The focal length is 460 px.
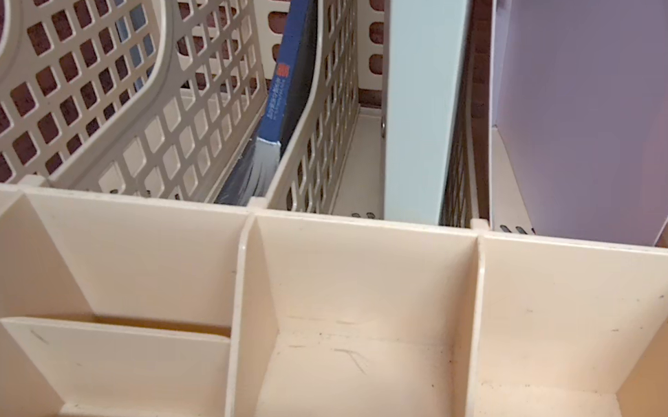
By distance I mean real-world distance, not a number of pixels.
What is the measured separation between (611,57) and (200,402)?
8.79 inches

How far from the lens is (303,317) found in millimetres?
198

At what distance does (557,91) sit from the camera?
10.14 inches

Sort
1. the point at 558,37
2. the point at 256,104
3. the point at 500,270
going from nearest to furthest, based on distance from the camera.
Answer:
the point at 500,270, the point at 558,37, the point at 256,104

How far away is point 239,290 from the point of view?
0.160 metres

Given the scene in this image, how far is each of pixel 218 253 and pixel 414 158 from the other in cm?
8.0

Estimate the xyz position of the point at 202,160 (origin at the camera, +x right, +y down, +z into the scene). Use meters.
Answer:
(-0.080, -0.027, 0.319)

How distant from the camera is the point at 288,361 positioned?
19.5 centimetres

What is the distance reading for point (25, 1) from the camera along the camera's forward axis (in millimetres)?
274

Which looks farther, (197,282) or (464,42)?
(197,282)

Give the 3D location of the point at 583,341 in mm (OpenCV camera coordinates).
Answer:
(105, 53, 179)

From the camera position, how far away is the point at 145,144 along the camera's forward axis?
25.2cm

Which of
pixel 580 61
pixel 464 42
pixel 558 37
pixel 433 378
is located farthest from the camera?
pixel 558 37

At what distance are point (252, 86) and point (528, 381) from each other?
0.297 meters

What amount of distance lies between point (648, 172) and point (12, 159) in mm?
287

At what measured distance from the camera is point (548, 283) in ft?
0.531

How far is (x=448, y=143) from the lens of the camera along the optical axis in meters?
0.146

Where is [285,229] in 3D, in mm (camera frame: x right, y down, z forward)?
(-15, 7, 167)

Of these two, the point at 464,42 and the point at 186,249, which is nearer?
the point at 464,42

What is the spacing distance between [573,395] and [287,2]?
326mm

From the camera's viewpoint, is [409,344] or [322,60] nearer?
[409,344]

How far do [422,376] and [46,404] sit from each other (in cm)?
14.5

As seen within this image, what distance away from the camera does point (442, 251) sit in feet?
0.528
